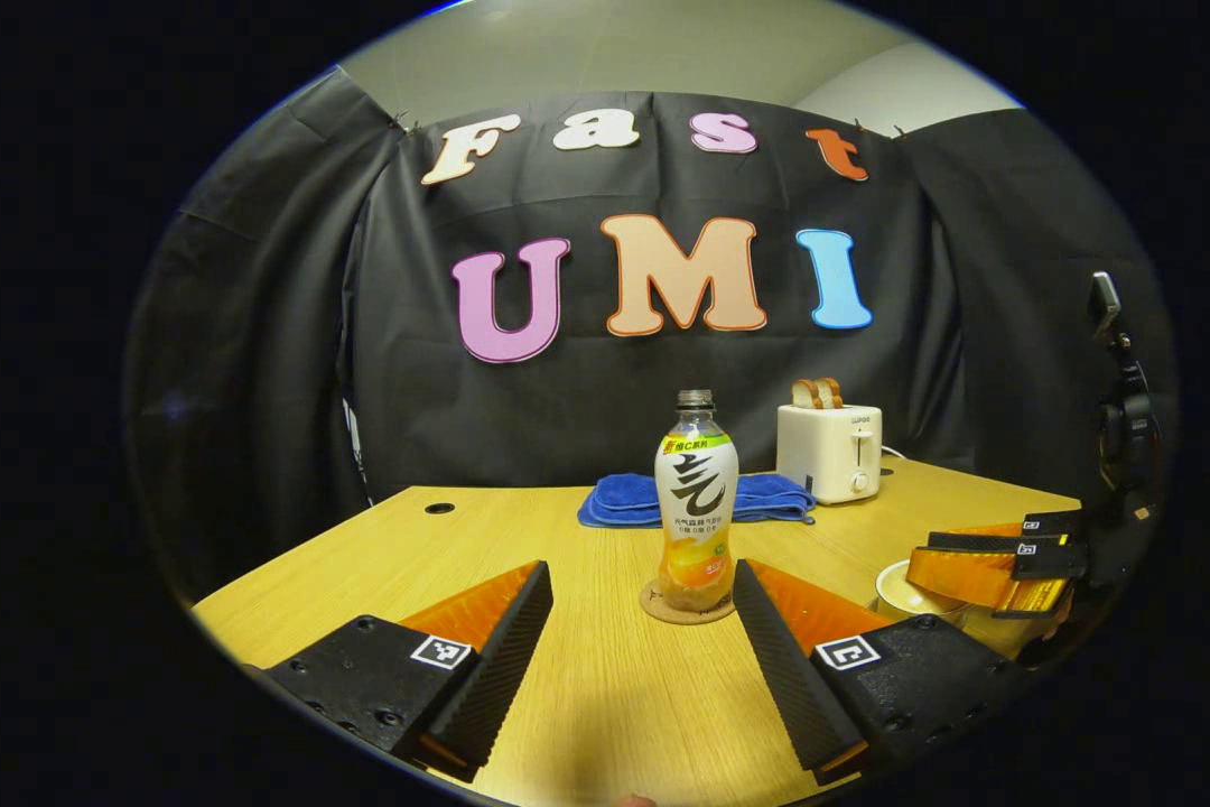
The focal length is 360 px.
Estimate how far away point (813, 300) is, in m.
0.748
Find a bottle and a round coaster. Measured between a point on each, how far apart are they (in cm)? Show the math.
Bottle: at (698, 466), depth ≈ 23.3 cm
Round coaster: at (683, 618), depth ≈ 24.9 cm
Offset in the image plane ≈ 15.3 cm
Depth offset = 24.9 - 23.3 = 1.6 cm
Straight-line distance = √(offset in the image plane² + depth offset²) = √(15.3² + 1.6²) = 15.4 cm
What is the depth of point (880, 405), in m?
0.750
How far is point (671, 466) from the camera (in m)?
0.241
